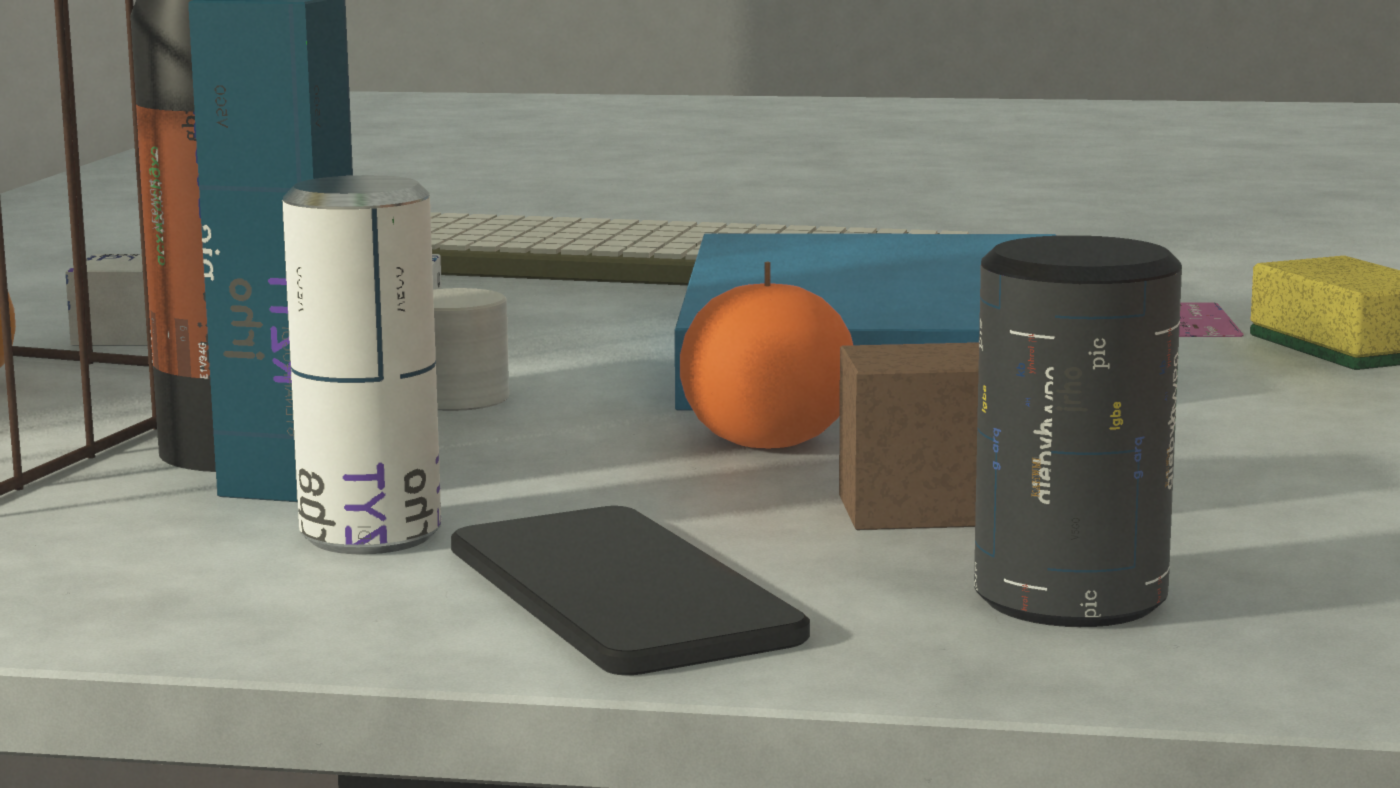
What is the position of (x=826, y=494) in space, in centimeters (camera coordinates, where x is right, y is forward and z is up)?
(5.1, 93.7, -4.0)

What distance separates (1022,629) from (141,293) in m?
0.595

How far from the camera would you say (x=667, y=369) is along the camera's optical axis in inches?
45.36

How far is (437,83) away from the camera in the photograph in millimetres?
3620

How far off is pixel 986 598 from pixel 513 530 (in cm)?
18.1

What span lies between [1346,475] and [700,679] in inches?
13.75

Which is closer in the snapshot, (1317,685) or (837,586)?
(1317,685)

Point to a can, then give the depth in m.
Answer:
(363, 362), 0.843 m

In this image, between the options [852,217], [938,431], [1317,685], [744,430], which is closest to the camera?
[1317,685]

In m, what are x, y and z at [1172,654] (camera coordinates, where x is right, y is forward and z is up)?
(0.152, 0.755, -0.084)

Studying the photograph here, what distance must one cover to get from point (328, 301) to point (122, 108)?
3.814 ft

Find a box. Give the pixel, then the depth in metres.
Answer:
[244,174], 0.903 metres

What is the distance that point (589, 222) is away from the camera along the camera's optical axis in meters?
1.474

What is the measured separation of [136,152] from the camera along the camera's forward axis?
1016 millimetres

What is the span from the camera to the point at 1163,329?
30.03 inches

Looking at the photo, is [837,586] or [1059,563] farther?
[837,586]

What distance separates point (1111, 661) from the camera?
0.749 meters

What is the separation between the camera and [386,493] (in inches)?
33.73

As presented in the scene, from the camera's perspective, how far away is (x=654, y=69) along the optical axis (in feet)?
11.691
